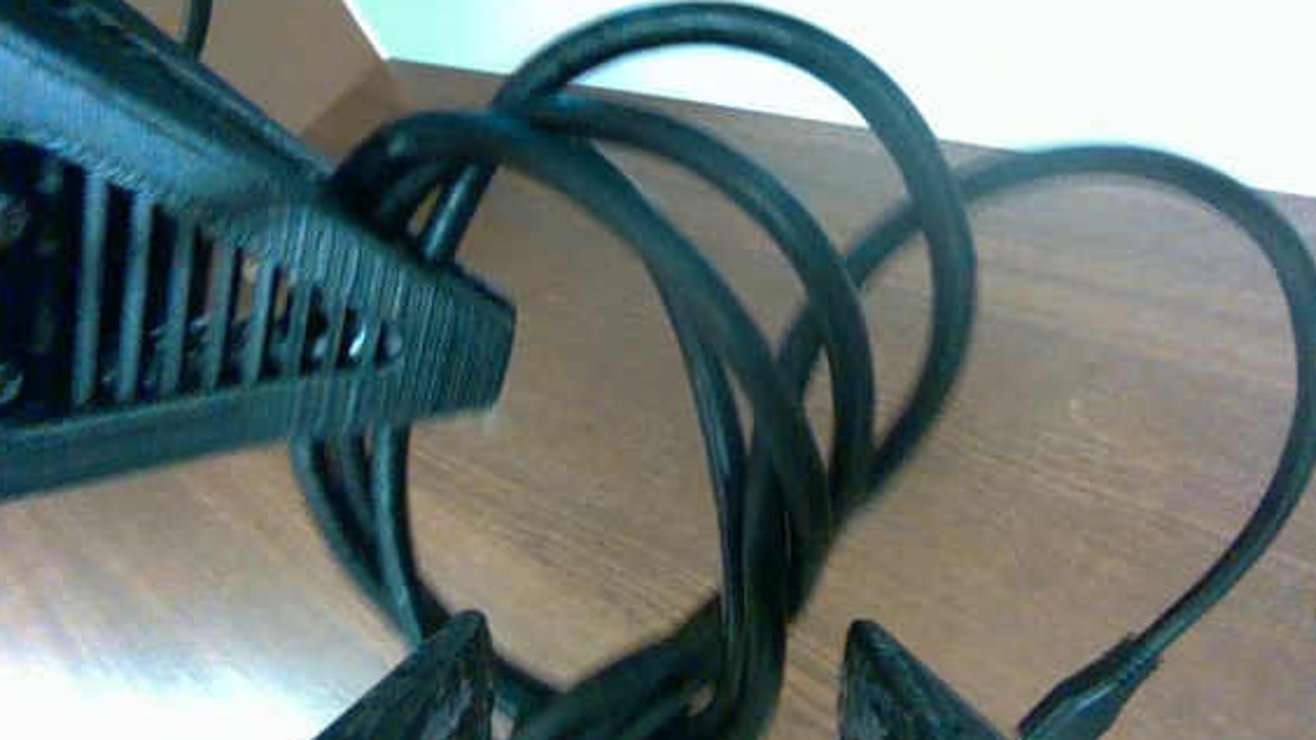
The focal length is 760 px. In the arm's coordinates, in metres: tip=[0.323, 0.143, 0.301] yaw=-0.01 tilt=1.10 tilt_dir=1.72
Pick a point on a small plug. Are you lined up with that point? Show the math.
Small plug: pixel (1076, 713)
Spot straight below the gripper: (722, 716)
Error right in the picture ~ 0.097 m
Error up in the picture ~ 0.061 m
Picture right, in the arm's axes = (cos(yaw), sin(yaw)) = (cos(-0.01), sin(-0.01)) = (1.000, -0.010)
Picture up, in the arm's axes = (-sin(yaw), cos(yaw)) = (0.010, 1.000)
Move = error right * picture right + error up * picture up = 0.097 * (1.000, -0.010) + 0.061 * (0.010, 1.000) = (0.098, 0.060) m
Goal = tip + move = (0.323, 0.143) + (0.098, 0.060) = (0.421, 0.203) m
Distance to move = sqrt(0.098**2 + 0.060**2) = 0.115 m
Lined up (within 0.02 m)? 0.115 >= 0.02, so no
